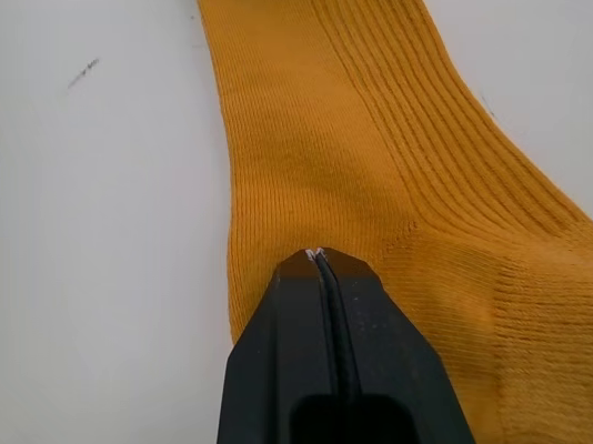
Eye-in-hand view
Which is farther away in this picture, the surface at (513, 406) or the surface at (213, 134)?
=> The surface at (213, 134).
Work out how much farther the surface at (367, 31) lies from the camera than the surface at (248, 301) does.
=> 0.044m.
Is it the case that the surface at (488, 99) lies farther from the camera than the surface at (421, 258)? Yes or no?
=> Yes.
Depth estimate for the surface at (314, 325), please.
=> 0.066m.
The surface at (513, 406) and the surface at (367, 31): distance?
=> 0.114m.
need distance the surface at (488, 99) to the surface at (421, 258)
=> 0.058m.
Quick check: how far is the surface at (248, 301) from the surface at (314, 325)?
=> 0.034m.
